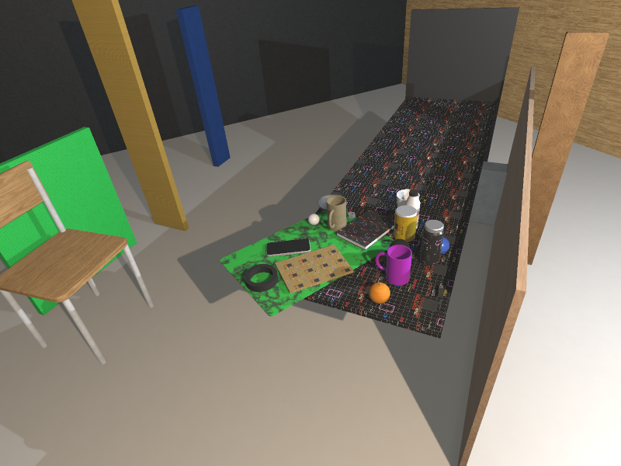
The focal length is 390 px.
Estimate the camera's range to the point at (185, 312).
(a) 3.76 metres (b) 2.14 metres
(b) 2.14 metres
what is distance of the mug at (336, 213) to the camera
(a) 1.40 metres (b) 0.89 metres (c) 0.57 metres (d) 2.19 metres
(a) 1.40 metres
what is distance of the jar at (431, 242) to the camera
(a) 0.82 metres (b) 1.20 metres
(b) 1.20 metres
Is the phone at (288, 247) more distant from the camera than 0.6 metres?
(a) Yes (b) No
(a) Yes
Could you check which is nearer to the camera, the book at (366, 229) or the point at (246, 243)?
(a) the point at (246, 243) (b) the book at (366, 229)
(b) the book at (366, 229)
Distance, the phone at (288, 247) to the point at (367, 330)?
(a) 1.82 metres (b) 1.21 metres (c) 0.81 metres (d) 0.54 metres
(c) 0.81 metres
